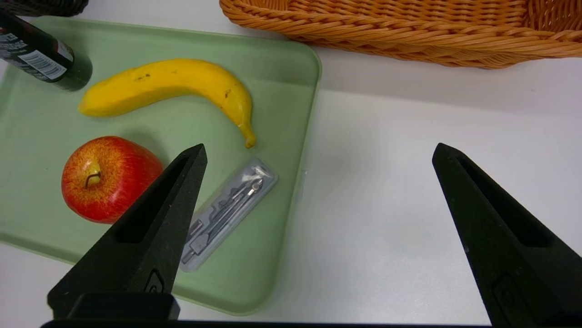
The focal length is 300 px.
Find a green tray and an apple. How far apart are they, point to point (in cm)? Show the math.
Green tray: at (45, 129), depth ≈ 34.7 cm
Apple: at (112, 169), depth ≈ 24.5 cm
Difference in the image plane ≈ 15.0 cm
Depth difference = 34.7 - 24.5 = 10.2 cm
Distance = sqrt(difference in the image plane^2 + depth difference^2) = sqrt(15.0^2 + 10.2^2) = 18.1 cm
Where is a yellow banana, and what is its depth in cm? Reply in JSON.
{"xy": [173, 78], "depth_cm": 29.0}
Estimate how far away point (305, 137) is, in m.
0.29
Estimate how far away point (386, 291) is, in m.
0.26
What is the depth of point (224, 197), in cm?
28.2
